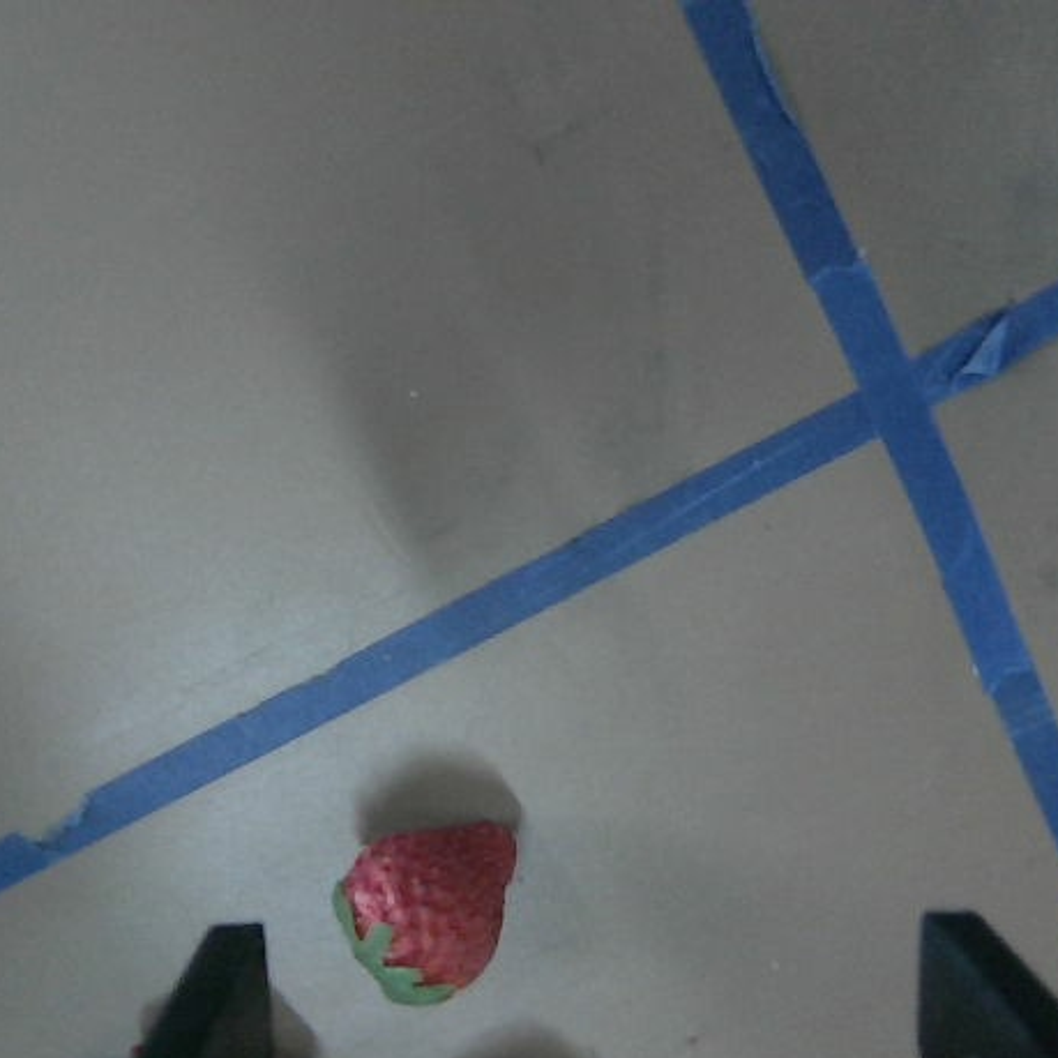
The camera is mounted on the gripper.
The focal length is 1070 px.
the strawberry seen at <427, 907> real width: 0.030 m
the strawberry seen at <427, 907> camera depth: 0.192 m
